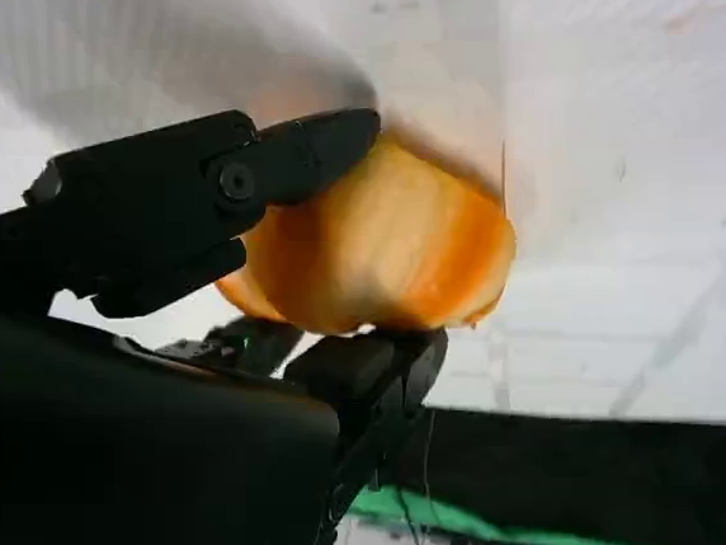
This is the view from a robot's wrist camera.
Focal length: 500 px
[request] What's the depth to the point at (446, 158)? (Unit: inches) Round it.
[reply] 6 in
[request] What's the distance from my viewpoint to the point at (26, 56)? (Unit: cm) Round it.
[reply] 14 cm
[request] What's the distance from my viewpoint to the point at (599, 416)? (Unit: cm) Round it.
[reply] 43 cm
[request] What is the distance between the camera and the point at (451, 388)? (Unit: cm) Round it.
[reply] 41 cm
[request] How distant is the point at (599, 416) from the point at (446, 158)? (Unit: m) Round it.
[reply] 0.36 m
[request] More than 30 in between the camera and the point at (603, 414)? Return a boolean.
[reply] false
